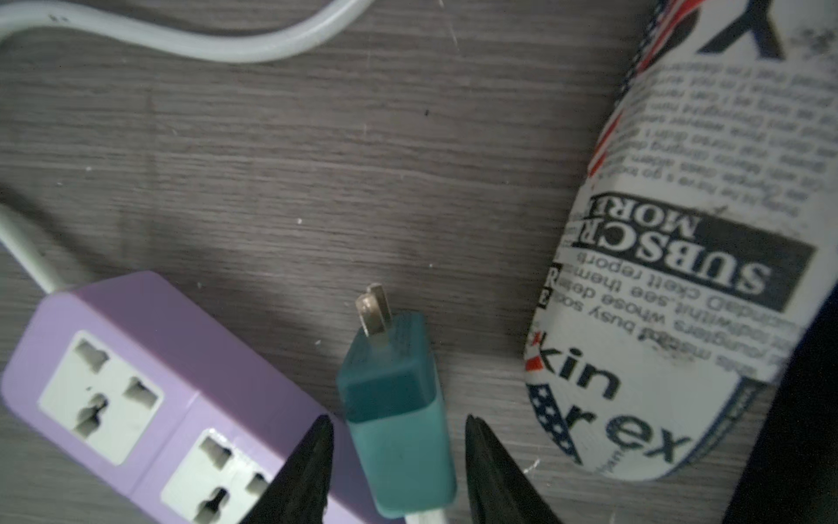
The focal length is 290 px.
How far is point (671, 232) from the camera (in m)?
0.075
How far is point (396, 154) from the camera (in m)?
0.107
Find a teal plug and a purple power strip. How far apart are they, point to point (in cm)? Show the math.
Teal plug: pixel (398, 408), depth ≈ 7.7 cm
Purple power strip: pixel (135, 385), depth ≈ 9.4 cm
Offset across the image ≈ 8.5 cm
Depth offset = 9.4 - 7.7 = 1.7 cm
Total distance = √(offset across the image² + depth offset²) = √(8.5² + 1.7²) = 8.7 cm
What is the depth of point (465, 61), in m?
0.101
